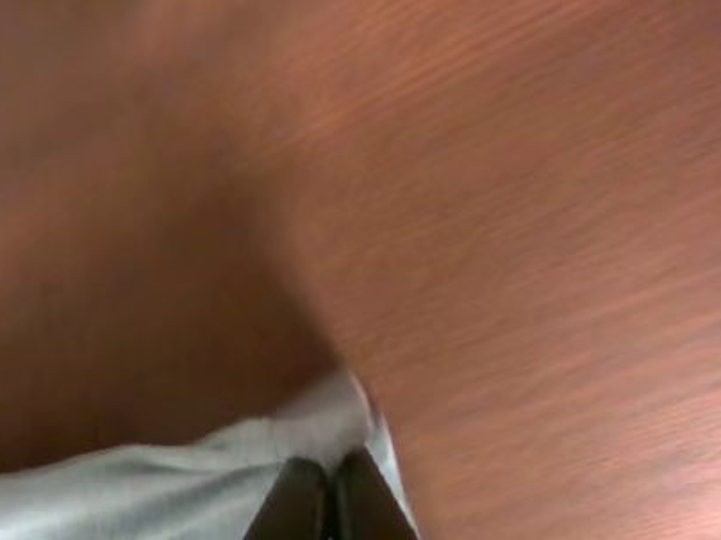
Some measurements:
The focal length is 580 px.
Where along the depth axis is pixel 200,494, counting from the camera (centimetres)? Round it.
17
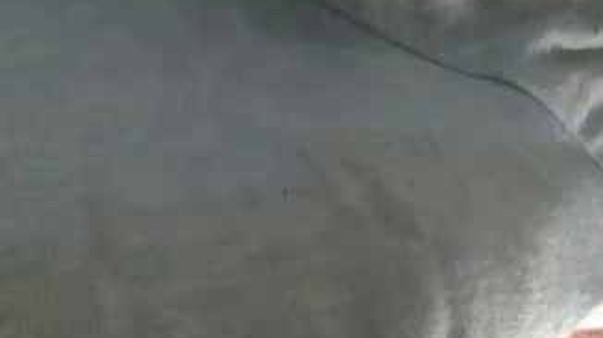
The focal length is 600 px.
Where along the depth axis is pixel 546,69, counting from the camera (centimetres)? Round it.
16
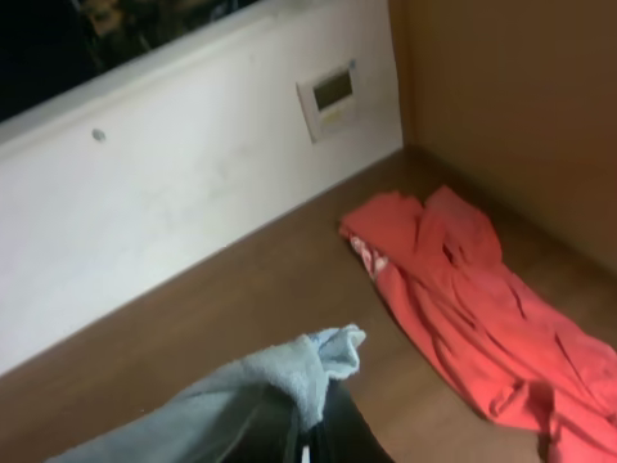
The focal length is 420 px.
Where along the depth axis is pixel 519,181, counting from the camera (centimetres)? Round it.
73
